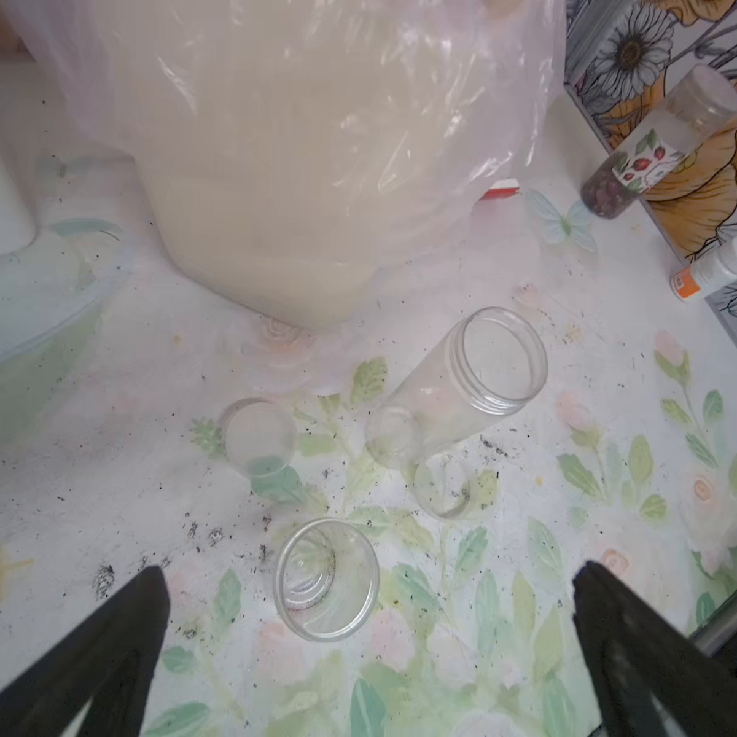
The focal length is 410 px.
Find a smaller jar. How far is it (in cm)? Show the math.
Location: (699, 109)
Endpoints: (638, 124), (678, 164)
Size in pixels = √((678 − 638)² + (164 − 124)²) = 57 px
Actual size ≈ 6.3 cm
Distance from the camera = focal length × actual size ÷ size in pixels = 410 × 6.3 ÷ 57 = 45.3 cm
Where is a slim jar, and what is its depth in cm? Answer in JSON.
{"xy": [478, 377], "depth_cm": 20.6}
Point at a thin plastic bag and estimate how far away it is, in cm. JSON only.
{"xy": [318, 129], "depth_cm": 15.3}
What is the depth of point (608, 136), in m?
0.726
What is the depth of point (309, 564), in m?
0.310
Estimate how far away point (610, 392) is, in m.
0.460
